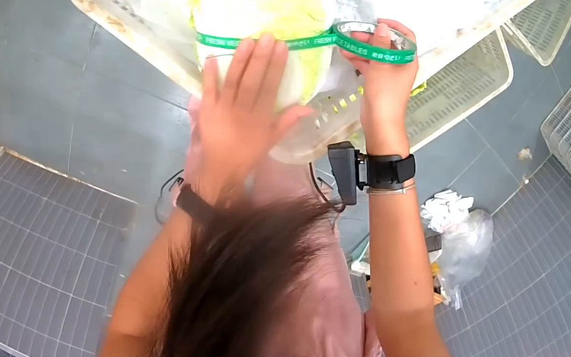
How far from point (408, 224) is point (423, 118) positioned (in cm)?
69.5

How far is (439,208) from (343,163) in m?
1.491

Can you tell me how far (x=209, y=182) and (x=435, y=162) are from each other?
1.351m

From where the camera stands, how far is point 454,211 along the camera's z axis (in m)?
1.597

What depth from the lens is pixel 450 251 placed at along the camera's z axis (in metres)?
1.637

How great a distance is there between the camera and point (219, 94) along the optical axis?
11.29 inches

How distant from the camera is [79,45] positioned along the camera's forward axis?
0.839 meters

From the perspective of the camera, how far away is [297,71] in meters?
0.279

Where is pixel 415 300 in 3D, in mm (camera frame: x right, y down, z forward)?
(145, 132, 287)

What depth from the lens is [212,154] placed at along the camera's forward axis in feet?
1.060

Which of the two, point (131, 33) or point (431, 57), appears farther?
point (431, 57)

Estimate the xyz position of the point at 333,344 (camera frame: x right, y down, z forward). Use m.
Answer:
(0.070, 0.235, 0.375)

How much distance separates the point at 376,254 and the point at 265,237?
228mm

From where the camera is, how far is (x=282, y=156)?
0.401m

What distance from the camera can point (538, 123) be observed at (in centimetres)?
125.1

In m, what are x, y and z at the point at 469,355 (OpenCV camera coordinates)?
(1.280, 1.183, 1.479)

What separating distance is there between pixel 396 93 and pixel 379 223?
0.141m

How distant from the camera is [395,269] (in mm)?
300

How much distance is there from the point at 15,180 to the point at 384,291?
1525mm
